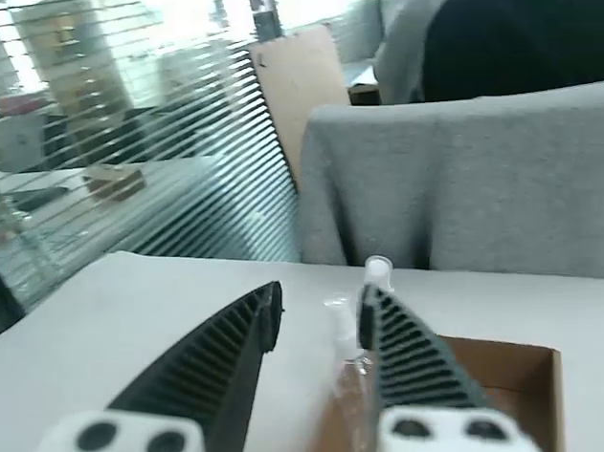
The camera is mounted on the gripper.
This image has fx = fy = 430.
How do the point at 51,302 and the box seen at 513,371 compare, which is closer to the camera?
The box seen at 513,371
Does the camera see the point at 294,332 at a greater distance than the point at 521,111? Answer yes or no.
Yes
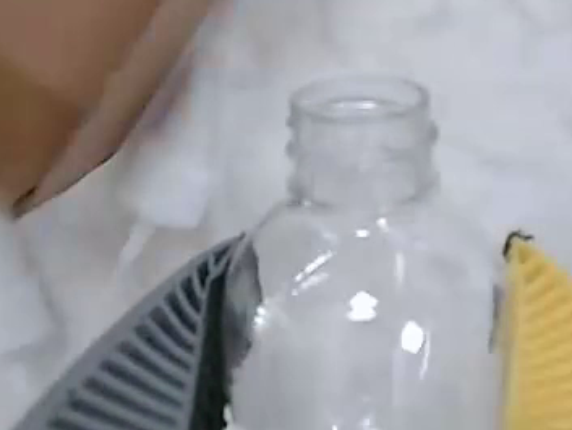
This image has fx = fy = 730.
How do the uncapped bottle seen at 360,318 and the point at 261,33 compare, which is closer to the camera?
The uncapped bottle seen at 360,318
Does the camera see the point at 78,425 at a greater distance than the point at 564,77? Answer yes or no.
No
